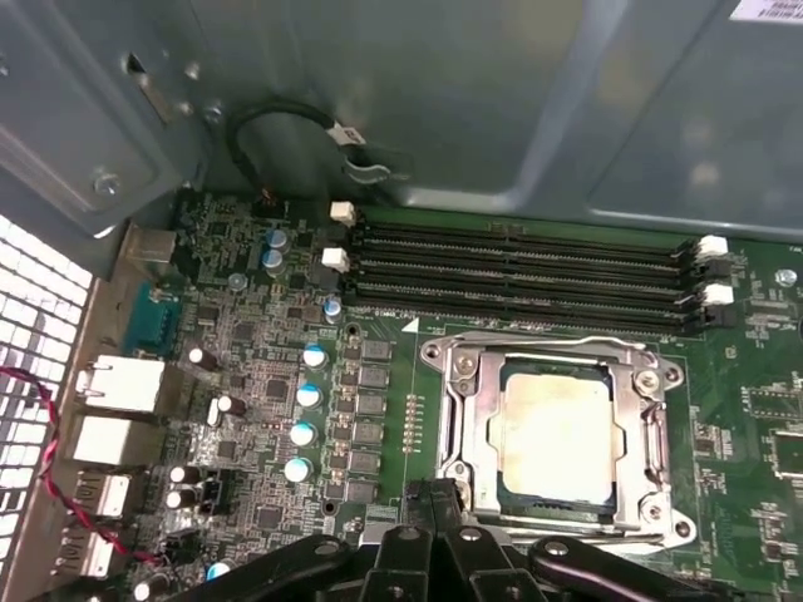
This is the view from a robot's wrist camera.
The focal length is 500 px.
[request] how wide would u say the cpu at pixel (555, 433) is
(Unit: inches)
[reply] About 1.7 in
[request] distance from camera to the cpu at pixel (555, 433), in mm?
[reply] About 179 mm
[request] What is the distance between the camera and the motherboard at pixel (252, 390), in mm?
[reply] About 190 mm
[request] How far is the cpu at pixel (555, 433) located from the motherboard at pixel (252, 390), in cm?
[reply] About 11.3 cm
